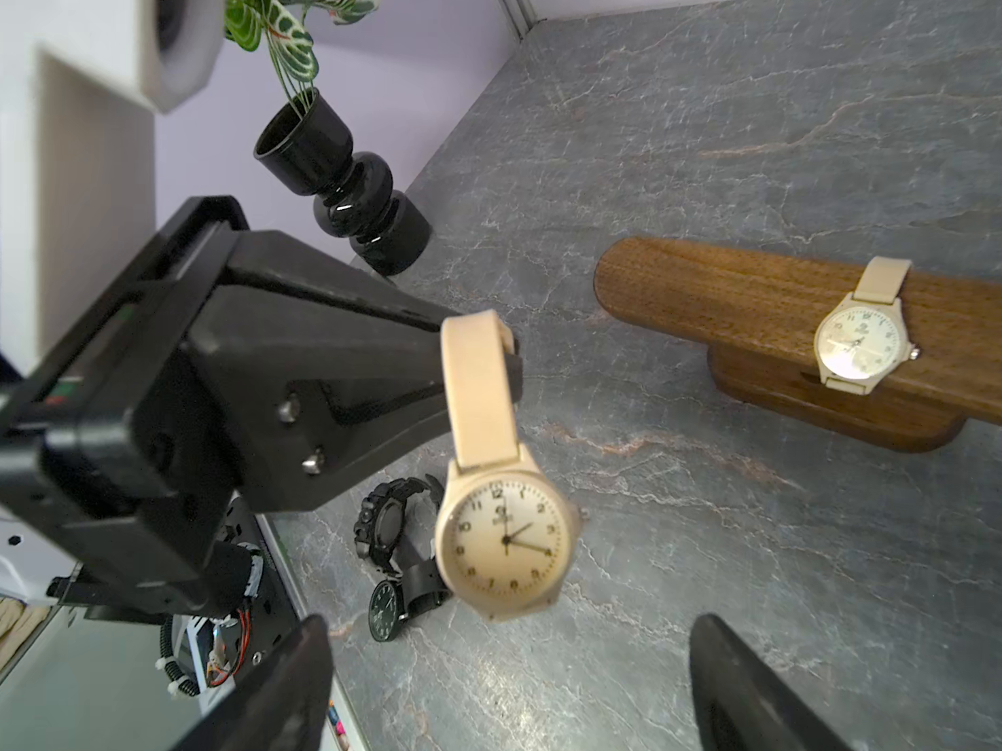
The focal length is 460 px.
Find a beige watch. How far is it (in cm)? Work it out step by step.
Pixel: (863, 343)
Endpoints: (860, 279), (870, 391)
Size in pixels = sqrt((870 - 860)^2 + (391 - 279)^2) = 112 px
Real size ≈ 4.6 cm
Depth = focal length * real size / size in pixels = 460 * 4.6 / 112 = 18.9 cm
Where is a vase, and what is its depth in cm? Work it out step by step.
Pixel: (364, 210)
Endpoints: (314, 216), (378, 155)
Size in pixels = sqrt((378 - 314)^2 + (216 - 155)^2) = 88 px
Real size ≈ 9.5 cm
Depth = focal length * real size / size in pixels = 460 * 9.5 / 88 = 49.7 cm
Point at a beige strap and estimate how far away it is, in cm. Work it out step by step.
Pixel: (473, 337)
Endpoints: (474, 314), (490, 464)
Size in pixels = sqrt((490 - 474)^2 + (464 - 314)^2) = 151 px
Real size ≈ 3.4 cm
Depth = focal length * real size / size in pixels = 460 * 3.4 / 151 = 10.4 cm
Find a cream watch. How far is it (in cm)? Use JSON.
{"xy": [509, 524], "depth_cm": 10.0}
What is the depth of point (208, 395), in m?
0.106
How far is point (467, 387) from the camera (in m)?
0.104
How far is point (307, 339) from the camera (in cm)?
10.8
